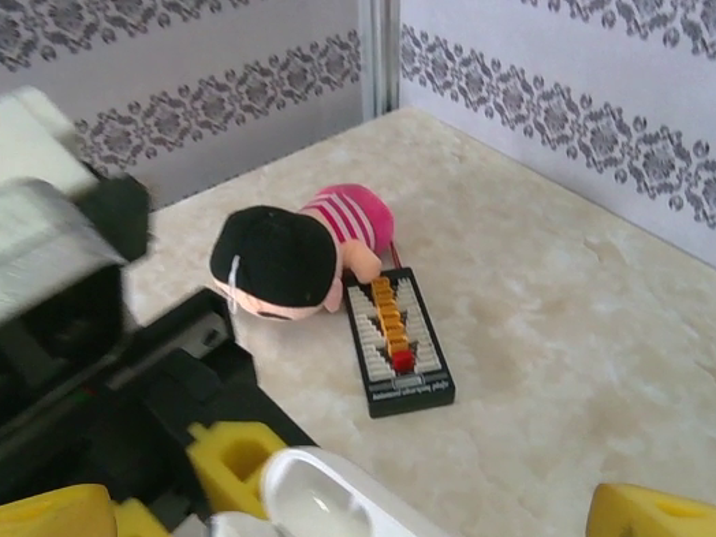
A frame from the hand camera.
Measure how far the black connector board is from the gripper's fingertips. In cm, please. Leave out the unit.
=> 34.2
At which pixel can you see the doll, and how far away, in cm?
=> (301, 256), 42.6cm
